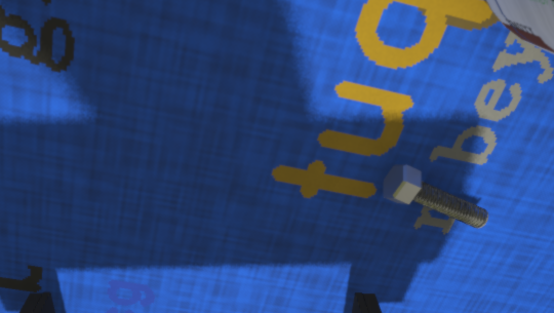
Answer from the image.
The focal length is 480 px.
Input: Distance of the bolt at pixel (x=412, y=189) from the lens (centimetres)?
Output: around 12.4 centimetres
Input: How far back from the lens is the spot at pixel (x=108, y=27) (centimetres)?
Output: around 10.8 centimetres
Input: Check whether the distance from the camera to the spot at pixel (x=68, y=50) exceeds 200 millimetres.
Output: no
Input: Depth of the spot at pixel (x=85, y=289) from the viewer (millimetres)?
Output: around 140 millimetres
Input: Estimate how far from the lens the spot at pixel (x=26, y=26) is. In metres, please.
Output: around 0.106 metres
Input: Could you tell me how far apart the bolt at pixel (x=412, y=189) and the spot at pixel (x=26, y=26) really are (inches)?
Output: around 4.0 inches
